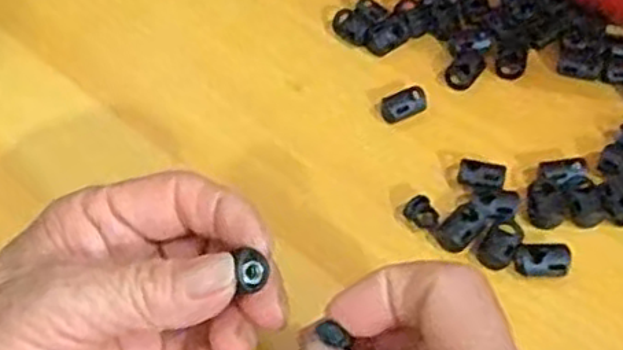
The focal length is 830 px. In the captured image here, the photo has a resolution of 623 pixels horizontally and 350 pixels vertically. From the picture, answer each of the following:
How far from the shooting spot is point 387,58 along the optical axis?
0.41 metres

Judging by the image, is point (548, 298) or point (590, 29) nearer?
point (548, 298)

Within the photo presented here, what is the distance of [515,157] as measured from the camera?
1.208 ft

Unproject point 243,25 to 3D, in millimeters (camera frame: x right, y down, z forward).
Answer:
(-35, -76, 424)

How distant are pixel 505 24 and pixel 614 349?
6.83 inches

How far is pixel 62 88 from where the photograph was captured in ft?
1.31

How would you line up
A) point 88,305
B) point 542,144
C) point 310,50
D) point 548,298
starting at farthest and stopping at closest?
point 310,50
point 542,144
point 548,298
point 88,305

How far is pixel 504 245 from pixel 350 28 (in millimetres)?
142

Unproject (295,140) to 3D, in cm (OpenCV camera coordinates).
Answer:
(-0.7, -1.6, 37.9)

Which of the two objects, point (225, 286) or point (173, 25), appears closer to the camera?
point (225, 286)

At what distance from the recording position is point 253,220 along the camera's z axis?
10.46 inches

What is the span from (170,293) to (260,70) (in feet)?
0.56

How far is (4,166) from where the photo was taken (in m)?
0.37

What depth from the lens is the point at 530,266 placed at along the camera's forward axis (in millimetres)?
326

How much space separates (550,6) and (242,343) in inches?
9.74

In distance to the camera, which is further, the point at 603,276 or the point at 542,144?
the point at 542,144

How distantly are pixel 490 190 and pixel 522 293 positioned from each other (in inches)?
1.85

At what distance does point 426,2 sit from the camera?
42.3cm

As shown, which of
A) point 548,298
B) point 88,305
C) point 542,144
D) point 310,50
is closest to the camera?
point 88,305

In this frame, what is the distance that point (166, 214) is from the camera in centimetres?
28.1

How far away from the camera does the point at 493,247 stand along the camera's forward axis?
0.33 metres

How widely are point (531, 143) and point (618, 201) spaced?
4.7 cm

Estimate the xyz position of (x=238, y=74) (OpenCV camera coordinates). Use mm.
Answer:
(-36, -48, 404)
